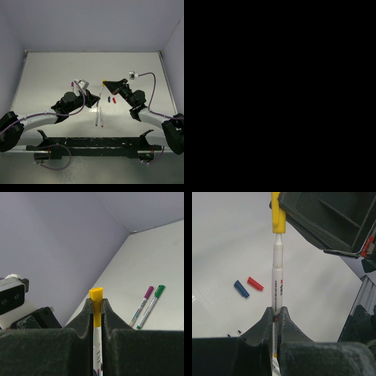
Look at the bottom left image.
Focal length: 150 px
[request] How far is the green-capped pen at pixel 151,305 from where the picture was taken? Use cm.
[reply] Looks like 39.4cm.
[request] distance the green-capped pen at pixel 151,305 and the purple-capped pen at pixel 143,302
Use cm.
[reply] Roughly 3.5cm in a straight line.
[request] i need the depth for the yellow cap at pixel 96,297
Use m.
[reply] Close to 0.138m.
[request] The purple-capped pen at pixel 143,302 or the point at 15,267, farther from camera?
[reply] Probably the point at 15,267.
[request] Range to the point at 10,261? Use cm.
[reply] The camera is 68.1cm from the point at 10,261.
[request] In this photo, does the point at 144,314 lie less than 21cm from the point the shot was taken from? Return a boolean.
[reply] false
